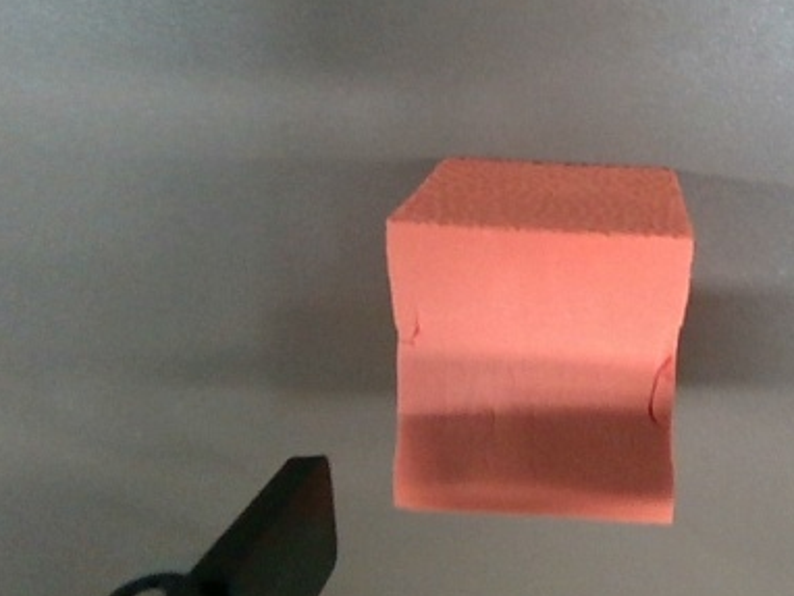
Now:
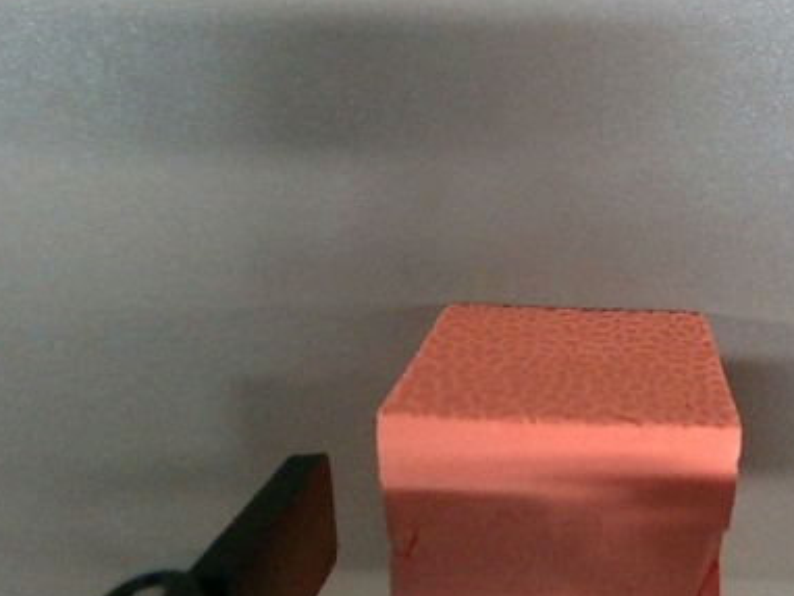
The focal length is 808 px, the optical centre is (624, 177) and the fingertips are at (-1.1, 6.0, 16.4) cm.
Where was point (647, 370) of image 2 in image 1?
[618, 202]
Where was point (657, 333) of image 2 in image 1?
[630, 180]
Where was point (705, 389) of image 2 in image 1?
[667, 215]
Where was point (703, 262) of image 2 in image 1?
[675, 128]
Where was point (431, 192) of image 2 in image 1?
[435, 79]
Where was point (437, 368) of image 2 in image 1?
[437, 197]
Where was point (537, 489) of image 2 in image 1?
[521, 283]
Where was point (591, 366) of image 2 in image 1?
[570, 199]
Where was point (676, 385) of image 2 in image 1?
[642, 211]
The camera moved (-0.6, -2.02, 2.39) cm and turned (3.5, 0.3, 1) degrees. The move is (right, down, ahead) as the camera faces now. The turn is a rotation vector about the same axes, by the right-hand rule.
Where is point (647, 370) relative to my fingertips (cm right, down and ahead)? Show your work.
Match in image 1: (618, 202)
Lens distortion: small
With the camera's turn undone = (618, 202) rotated by (-3.5, -0.3, -1) degrees = (615, 252)
Disparity in y = 252 - 370 = -118 px
Pixels from centre = 252 - 177 = 75 px
Depth = (focal length * move down - pixels from centre * move ahead) / disparity = (808 * (-2.02) - 75 * 2.39) / (-118) = (-1632.16 - 179.25) / (-118) = -1811.41 / (-118) = 15.4 cm
Right of the camera = (x - centre x) * depth / focal length = (647 - 624) * 15.4 / 808 = 0.4 cm
Down from the camera = (y - centre y) * depth / focal length = (370 - 177) * 15.4 / 808 = 3.7 cm
From the fingertips = (right, down, depth) - fingertips = (0.4, 3.7, 15.4) - (-1.1, 6.0, 16.4) = (1.5, -2.3, -1.0) cm
Would closing now pinch that exact spot? no
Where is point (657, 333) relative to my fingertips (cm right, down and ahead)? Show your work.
Match in image 1: (630, 180)
Lens distortion: small
With the camera's turn undone = (630, 180) rotated by (-3.5, -0.3, -1) degrees = (626, 229)
Disparity in y = 229 - 333 = -104 px
Pixels from centre = 229 - 177 = 52 px
Depth = (focal length * move down - pixels from centre * move ahead) / disparity = (808 * (-2.02) - 52 * 2.39) / (-104) = (-1632.16 - 124.28) / (-104) = -1756.44 / (-104) = 16.9 cm
Right of the camera = (x - centre x) * depth / focal length = (657 - 624) * 16.9 / 808 = 0.7 cm
Down from the camera = (y - centre y) * depth / focal length = (333 - 177) * 16.9 / 808 = 3.3 cm
From the fingertips = (right, down, depth) - fingertips = (0.7, 3.3, 16.9) - (-1.1, 6.0, 16.4) = (1.8, -2.7, 0.5) cm
Would closing now pinch that exact spot? no
